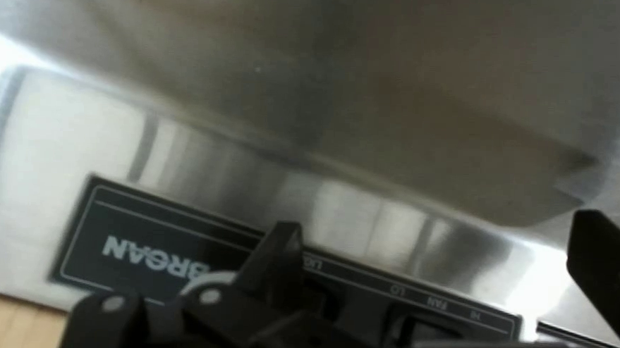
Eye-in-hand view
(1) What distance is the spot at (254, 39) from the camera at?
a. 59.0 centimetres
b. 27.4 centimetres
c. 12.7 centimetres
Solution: c
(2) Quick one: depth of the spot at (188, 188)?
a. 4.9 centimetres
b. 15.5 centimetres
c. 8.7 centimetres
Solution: b
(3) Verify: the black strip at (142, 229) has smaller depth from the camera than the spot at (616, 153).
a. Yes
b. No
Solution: b
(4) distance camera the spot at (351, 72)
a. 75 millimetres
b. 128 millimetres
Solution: b
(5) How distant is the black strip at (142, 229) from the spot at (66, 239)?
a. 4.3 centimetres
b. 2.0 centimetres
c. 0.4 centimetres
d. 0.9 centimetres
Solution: b
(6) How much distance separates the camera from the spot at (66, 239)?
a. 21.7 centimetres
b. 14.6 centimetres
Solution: b
